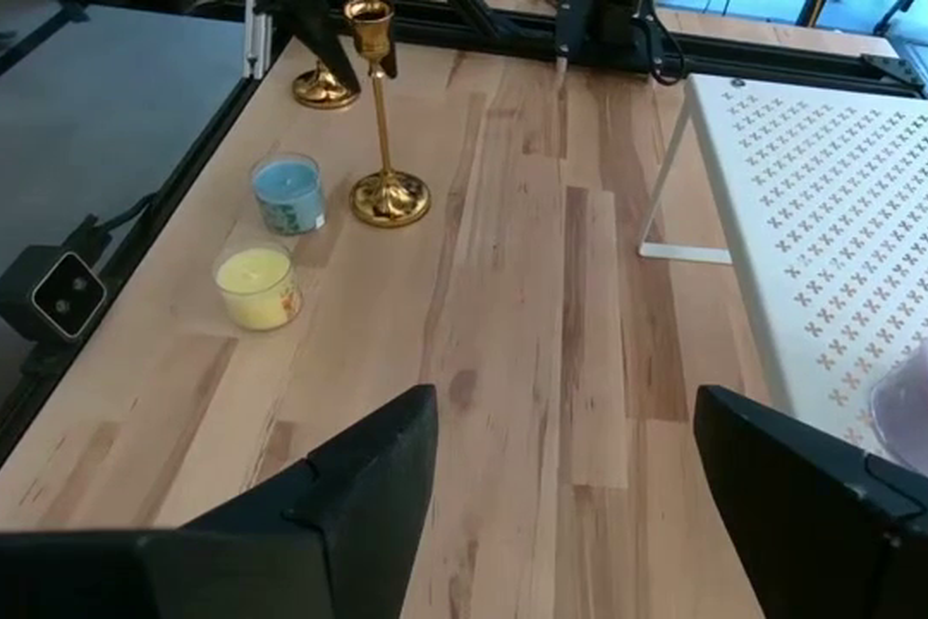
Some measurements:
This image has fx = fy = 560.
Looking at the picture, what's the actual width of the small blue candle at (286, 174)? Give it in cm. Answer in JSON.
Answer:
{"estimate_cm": 4.5}
